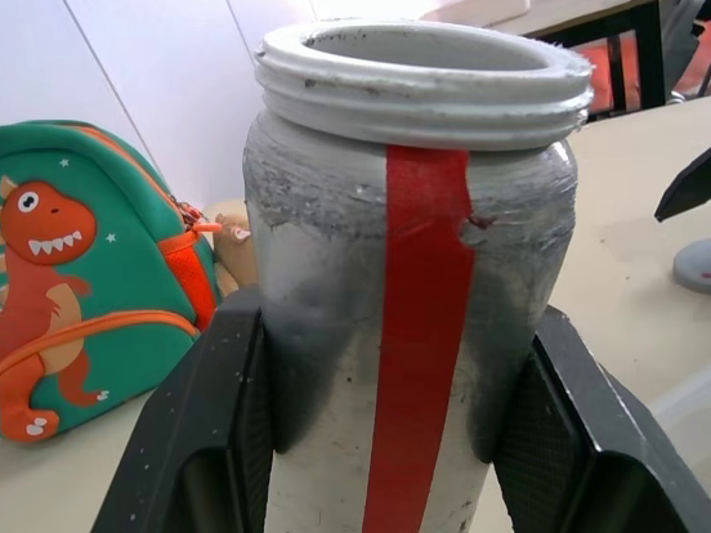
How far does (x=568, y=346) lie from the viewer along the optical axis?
0.071 meters

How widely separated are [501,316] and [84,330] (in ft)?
1.338

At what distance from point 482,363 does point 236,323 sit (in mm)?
34

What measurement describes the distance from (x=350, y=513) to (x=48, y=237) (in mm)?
393

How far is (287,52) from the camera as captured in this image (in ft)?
0.189

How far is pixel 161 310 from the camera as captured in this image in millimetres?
407

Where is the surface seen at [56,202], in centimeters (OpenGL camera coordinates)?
(-23.3, 5.0, -39.0)

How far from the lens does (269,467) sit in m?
0.077

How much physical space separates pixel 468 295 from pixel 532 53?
3.8 centimetres

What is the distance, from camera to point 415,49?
0.078m

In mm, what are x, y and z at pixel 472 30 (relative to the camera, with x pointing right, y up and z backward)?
(17, 35, -77)

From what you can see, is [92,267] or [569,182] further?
[92,267]

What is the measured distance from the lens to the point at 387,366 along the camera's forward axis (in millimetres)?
63

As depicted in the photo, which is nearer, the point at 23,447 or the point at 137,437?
the point at 137,437

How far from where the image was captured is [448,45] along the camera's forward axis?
78mm

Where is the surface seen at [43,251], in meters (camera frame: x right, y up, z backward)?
(-0.240, 0.011, -0.386)

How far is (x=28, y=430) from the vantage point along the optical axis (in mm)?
403

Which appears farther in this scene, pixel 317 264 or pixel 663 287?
pixel 663 287

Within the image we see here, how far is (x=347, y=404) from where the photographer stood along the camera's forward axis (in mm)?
67
